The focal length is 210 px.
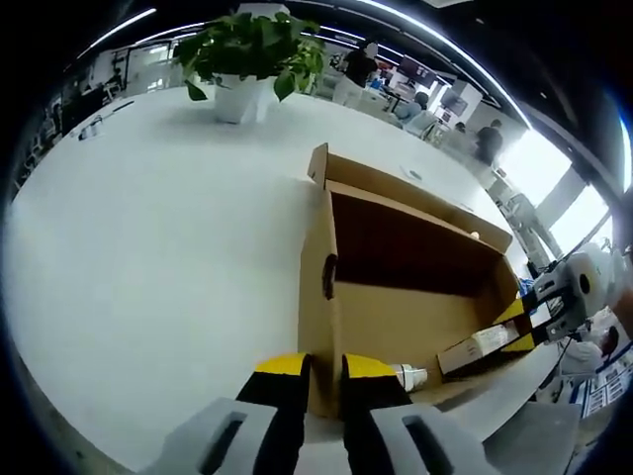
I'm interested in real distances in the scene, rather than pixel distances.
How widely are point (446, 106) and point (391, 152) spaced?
326.8 cm

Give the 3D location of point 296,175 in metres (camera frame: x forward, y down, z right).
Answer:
(0.317, -0.133, -0.048)

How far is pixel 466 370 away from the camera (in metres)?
0.17

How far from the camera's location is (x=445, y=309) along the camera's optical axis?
0.822 ft

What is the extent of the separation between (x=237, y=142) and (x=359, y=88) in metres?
2.50

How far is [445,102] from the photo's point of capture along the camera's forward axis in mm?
2211

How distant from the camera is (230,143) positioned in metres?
0.33

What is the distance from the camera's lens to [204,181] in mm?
248

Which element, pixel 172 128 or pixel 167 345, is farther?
pixel 172 128

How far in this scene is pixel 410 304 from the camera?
0.24 m

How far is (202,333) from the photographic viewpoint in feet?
0.49

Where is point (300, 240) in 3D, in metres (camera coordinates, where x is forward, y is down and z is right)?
(0.242, -0.020, -0.030)

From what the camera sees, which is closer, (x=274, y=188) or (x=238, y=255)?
(x=238, y=255)

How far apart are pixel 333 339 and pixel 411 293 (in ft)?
0.62

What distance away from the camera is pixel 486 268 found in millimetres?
256

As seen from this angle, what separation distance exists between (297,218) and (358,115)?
77.0cm

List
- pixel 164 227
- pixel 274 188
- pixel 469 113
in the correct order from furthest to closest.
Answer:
pixel 469 113
pixel 274 188
pixel 164 227

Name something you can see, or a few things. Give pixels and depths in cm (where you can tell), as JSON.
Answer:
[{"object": "long white carton", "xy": [480, 346], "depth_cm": 15.0}, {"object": "potted plant", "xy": [252, 60]}, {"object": "tube", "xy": [410, 377], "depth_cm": 15.1}]
